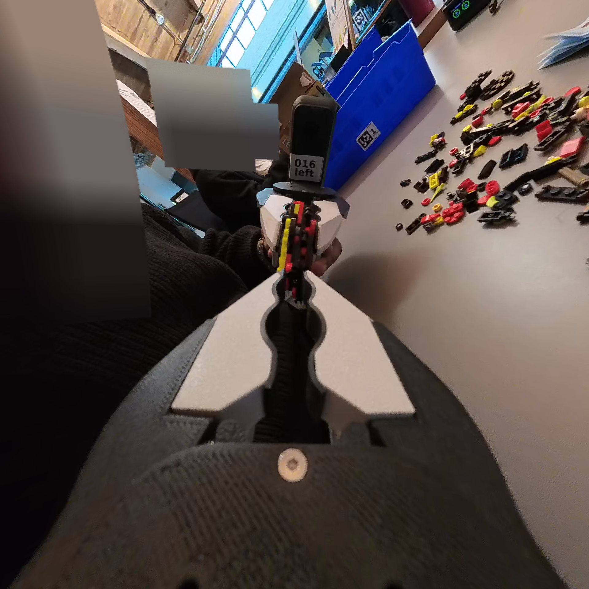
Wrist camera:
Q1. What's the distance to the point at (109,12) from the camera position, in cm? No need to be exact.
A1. Around 309 cm.

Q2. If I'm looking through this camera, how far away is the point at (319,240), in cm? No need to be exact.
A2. Around 18 cm.

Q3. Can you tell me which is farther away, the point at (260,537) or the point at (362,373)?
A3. The point at (362,373).

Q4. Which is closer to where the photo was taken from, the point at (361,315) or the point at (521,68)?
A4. The point at (361,315).

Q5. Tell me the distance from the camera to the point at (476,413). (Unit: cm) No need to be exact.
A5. Around 13 cm.

